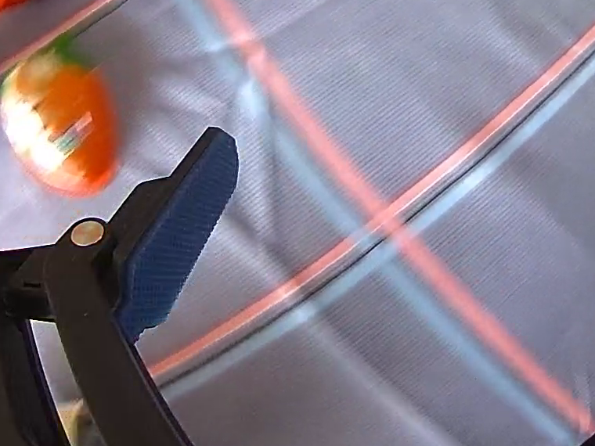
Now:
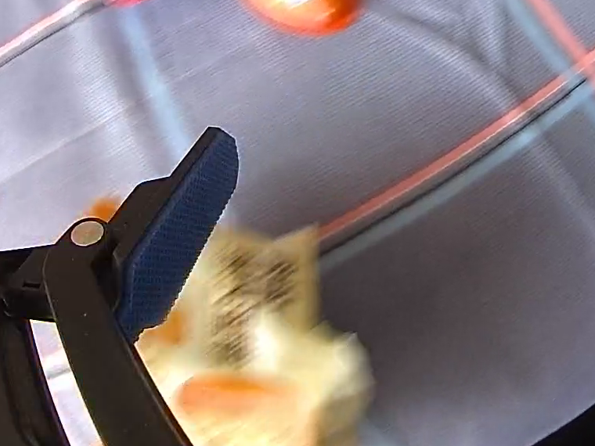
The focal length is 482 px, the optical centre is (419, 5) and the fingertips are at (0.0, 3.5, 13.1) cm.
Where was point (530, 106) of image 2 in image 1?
[306, 279]
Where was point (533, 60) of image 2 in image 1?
[312, 221]
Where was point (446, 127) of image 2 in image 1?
[209, 303]
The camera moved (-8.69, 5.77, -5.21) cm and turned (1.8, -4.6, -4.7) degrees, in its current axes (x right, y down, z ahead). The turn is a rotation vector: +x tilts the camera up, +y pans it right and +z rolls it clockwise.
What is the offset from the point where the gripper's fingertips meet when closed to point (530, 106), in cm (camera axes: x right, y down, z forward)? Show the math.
In image 1: (306, 279)
Lens distortion: too large to triangulate
Depth ≈ 20.6 cm
Right of the camera ≈ 4.9 cm
Down from the camera ≈ 4.5 cm
From the fingertips = (right, down, depth) - fingertips = (4.9, 4.5, 20.6) - (0.0, 3.5, 13.1) = (4.9, 1.0, 7.5) cm
Between the fingers? no
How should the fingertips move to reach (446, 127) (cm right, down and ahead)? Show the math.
In image 1: (209, 303)
Lens distortion: too large to triangulate
Depth ≈ 19.7 cm
Right of the camera = (x - centre x) × depth / focal length = (446 - 419) × 19.7 / 482 = 1.1 cm
Down from the camera = (y - centre y) × depth / focal length = (127 - 5) × 19.7 / 482 = 5.0 cm
From the fingertips = (right, down, depth) - fingertips = (1.1, 5.0, 19.7) - (0.0, 3.5, 13.1) = (1.1, 1.5, 6.6) cm
Between the fingers? no
